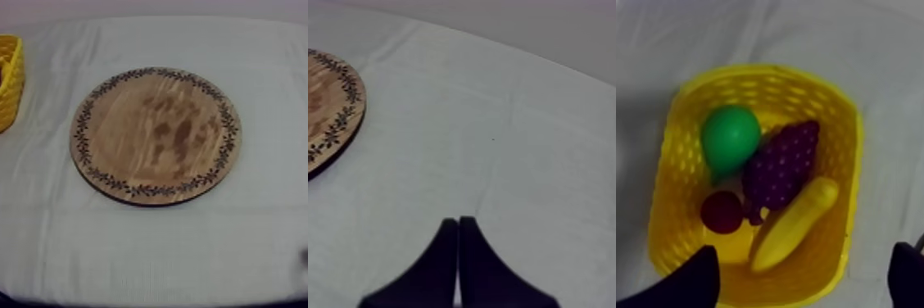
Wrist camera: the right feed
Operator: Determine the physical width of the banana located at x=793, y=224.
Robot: About 1.3 in
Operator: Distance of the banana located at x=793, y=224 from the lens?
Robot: About 12.9 in
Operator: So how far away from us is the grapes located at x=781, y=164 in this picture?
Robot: About 13.4 in
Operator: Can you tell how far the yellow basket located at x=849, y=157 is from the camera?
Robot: About 12.1 in
